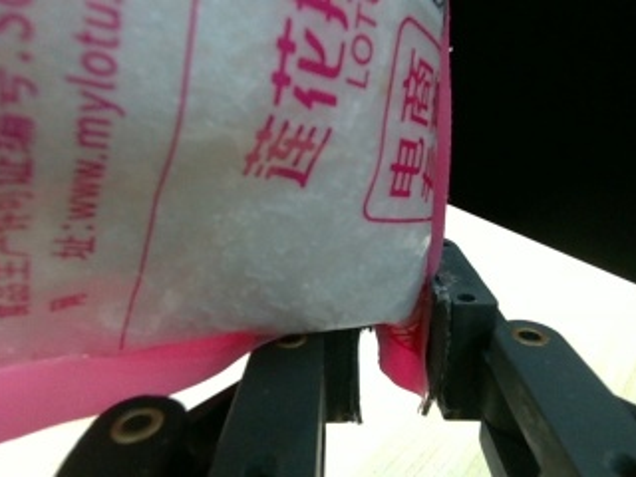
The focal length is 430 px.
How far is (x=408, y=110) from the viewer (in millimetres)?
62

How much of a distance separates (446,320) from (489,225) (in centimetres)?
30.5

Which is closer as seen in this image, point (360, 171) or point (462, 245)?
point (360, 171)

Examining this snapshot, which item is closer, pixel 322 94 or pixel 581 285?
pixel 322 94

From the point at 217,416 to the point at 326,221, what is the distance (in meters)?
0.03

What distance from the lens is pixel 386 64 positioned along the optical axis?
0.06 metres

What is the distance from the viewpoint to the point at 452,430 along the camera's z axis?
0.573ft

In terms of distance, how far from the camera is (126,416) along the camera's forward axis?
0.06 metres

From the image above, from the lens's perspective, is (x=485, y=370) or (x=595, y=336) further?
(x=595, y=336)

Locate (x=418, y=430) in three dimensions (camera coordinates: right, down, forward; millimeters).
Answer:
(41, 78, 173)

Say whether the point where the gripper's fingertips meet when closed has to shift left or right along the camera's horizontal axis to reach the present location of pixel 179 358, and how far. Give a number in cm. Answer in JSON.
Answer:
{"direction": "left", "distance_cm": 3.8}

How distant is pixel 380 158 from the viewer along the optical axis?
0.206 feet

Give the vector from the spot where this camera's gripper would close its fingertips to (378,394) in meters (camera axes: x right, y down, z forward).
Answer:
(0.009, 0.061, 0.075)

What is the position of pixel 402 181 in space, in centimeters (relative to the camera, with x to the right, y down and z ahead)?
(1.3, -0.9, 6.6)

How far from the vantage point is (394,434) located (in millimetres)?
171

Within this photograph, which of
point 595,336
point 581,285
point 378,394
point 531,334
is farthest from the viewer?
point 581,285

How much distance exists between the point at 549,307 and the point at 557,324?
1.7cm

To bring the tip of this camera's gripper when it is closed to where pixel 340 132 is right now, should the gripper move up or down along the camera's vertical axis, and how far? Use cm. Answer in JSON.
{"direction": "up", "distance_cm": 2.2}

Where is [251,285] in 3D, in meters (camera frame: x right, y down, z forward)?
(-0.009, 0.007, 0.063)

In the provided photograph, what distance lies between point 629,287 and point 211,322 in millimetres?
324

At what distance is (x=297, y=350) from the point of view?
70 millimetres

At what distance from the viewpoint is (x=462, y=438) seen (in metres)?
0.17

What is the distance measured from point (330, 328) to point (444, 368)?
23mm

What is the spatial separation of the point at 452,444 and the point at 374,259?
135 mm

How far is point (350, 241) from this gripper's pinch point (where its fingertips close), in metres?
0.05

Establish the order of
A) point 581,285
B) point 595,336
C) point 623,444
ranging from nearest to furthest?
point 623,444 < point 595,336 < point 581,285

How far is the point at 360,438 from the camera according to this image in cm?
16.8
